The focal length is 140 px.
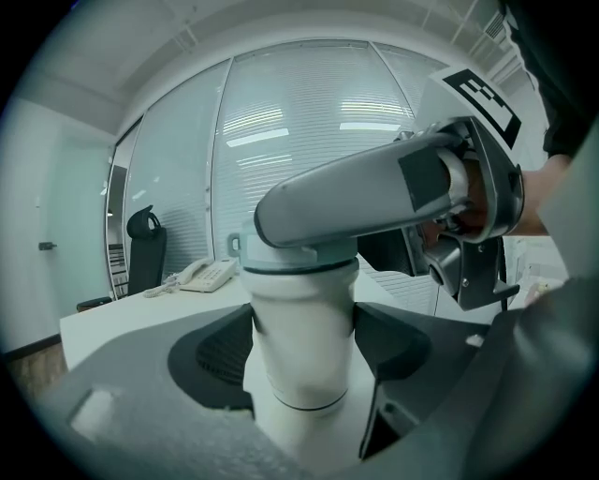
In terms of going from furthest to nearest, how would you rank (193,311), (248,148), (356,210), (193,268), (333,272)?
(248,148), (193,268), (193,311), (333,272), (356,210)

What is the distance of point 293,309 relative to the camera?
0.065 metres

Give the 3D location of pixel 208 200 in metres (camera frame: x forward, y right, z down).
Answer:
(0.589, -0.449, -0.175)

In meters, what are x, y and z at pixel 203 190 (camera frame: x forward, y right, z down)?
(0.608, -0.498, -0.233)

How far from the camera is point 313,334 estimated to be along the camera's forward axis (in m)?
0.067

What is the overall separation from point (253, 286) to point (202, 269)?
0.564 metres

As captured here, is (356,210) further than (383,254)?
No

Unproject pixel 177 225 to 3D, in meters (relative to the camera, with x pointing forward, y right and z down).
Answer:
(0.643, -0.706, -0.065)

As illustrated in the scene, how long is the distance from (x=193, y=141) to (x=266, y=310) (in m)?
1.020

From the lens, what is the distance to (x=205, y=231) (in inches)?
24.39

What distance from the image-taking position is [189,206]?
626 millimetres

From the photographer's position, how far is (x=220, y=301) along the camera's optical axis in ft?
1.110

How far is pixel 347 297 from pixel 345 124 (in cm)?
74.7

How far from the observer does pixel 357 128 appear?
1.754 ft

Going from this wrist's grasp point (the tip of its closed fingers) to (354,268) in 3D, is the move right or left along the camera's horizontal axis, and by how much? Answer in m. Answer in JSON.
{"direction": "right", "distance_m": 0.020}

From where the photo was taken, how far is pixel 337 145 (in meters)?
0.548

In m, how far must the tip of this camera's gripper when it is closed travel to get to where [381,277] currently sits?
0.550

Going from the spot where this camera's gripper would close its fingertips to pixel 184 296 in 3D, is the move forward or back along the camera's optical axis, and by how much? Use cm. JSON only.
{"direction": "forward", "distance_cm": 23.7}

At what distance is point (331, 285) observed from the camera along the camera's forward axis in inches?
2.57

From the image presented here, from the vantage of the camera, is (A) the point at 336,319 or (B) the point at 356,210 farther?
(A) the point at 336,319

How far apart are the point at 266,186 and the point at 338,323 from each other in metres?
0.606

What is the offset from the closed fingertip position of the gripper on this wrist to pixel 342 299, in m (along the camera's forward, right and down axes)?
(-0.040, 0.013, -0.020)

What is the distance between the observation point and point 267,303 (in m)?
0.069

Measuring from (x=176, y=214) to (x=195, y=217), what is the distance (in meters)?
0.165

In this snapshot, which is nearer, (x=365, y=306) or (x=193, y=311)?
(x=365, y=306)

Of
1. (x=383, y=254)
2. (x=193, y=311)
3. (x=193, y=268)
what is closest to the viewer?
(x=383, y=254)

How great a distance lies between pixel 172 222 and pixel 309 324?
96.1 cm
